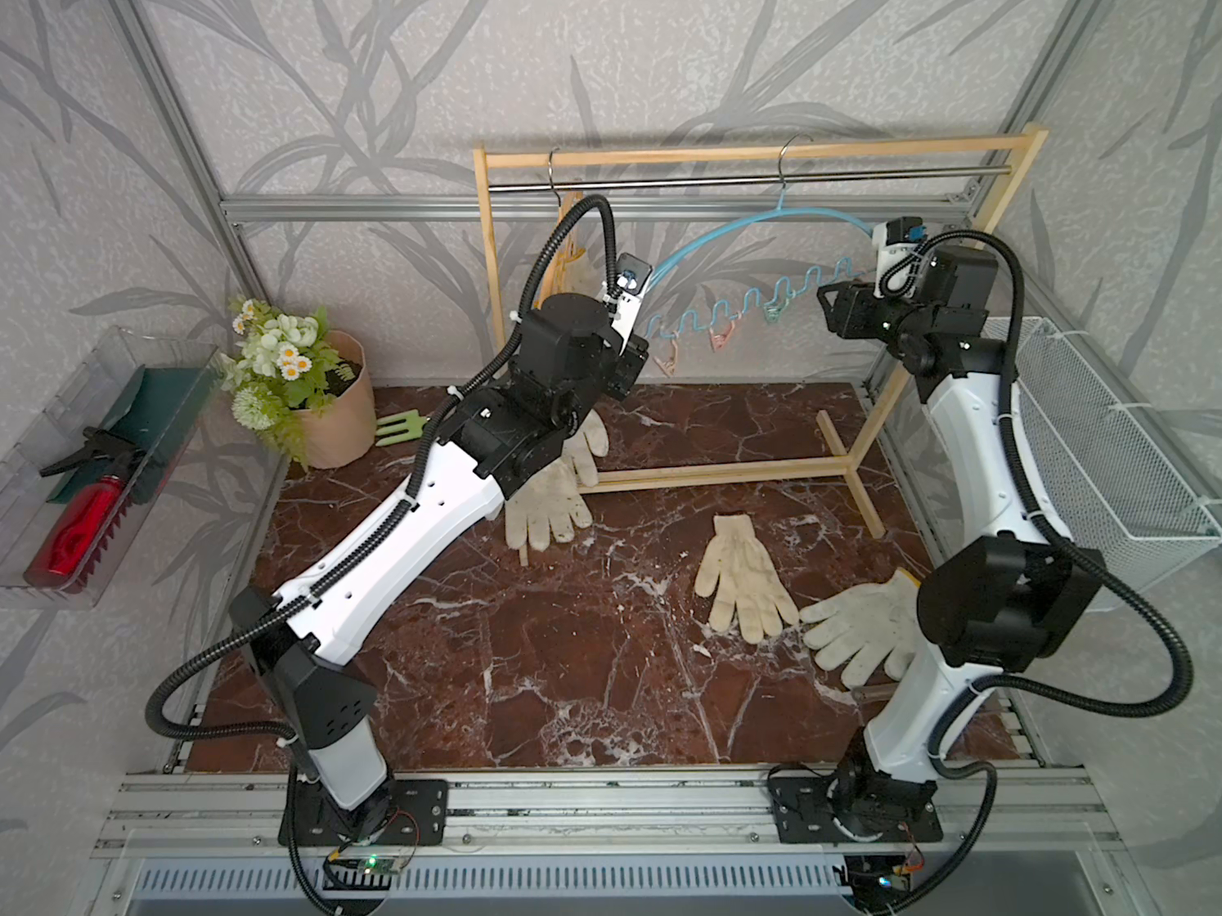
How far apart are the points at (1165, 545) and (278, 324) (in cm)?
106.2
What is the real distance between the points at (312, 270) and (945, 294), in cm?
96.2
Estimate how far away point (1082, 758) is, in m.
0.79
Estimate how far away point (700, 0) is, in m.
0.77
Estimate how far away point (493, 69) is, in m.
0.83
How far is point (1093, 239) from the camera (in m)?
0.77
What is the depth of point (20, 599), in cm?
55.1
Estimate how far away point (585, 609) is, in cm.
92.5
